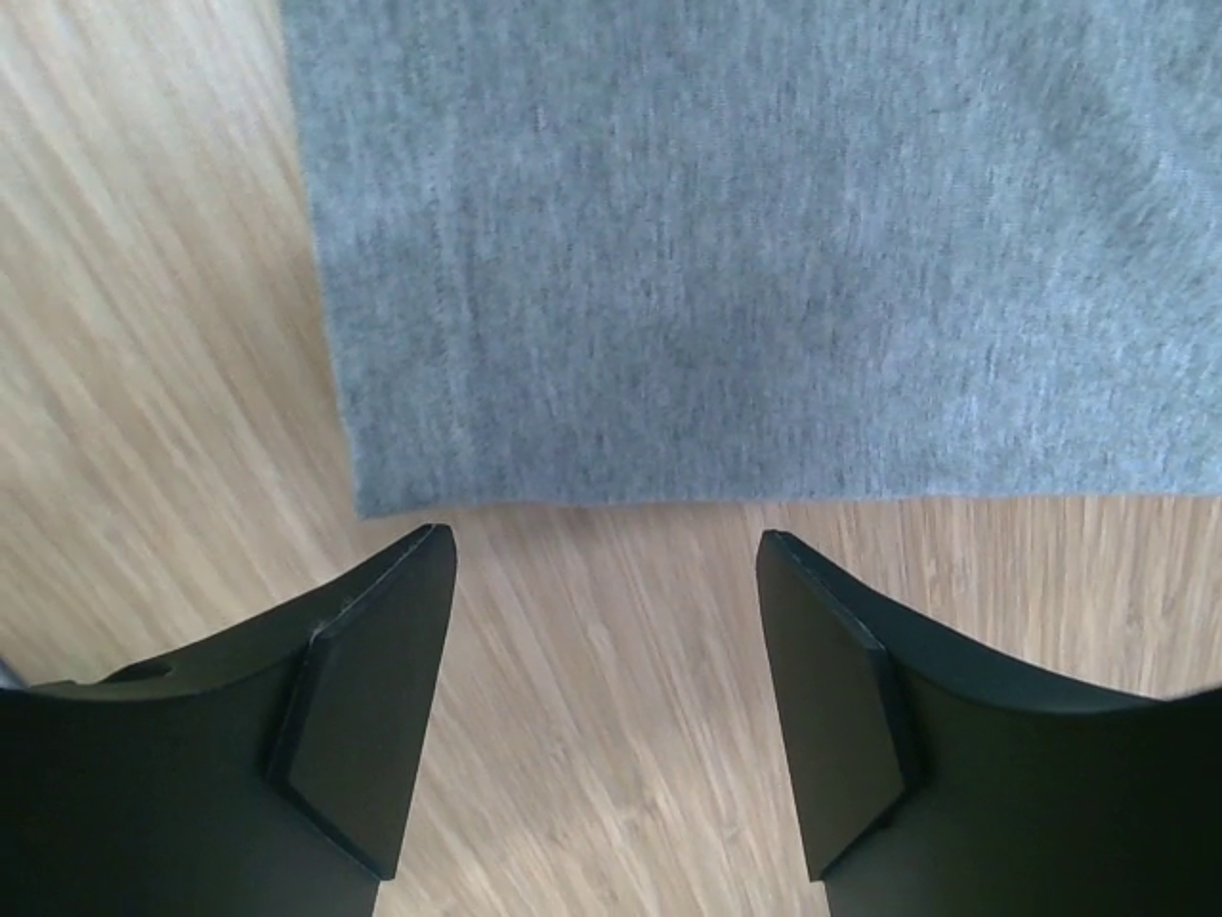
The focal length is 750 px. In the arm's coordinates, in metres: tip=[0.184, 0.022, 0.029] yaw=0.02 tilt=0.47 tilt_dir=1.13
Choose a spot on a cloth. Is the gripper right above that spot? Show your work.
Cloth: pixel (684, 249)
Going straight down, the gripper lands at: (582, 502)
Offset right in the image ~ 0.020 m
Offset up in the image ~ 0.054 m
Image right, in the arm's axes = (cos(yaw), sin(yaw)) = (cos(0.02), sin(0.02)) = (1.000, 0.020)
Image up, in the arm's axes = (-sin(yaw), cos(yaw)) = (-0.020, 1.000)
Move = offset right * image right + offset up * image up = 0.020 * (1.000, 0.020) + 0.054 * (-0.020, 1.000) = (0.019, 0.054) m
Target = tip + move = (0.184, 0.022) + (0.019, 0.054) = (0.203, 0.076) m
Distance to move = sqrt(0.019**2 + 0.054**2) = 0.057 m
Lined up (within 0.02 m)? 0.057 >= 0.02, so no
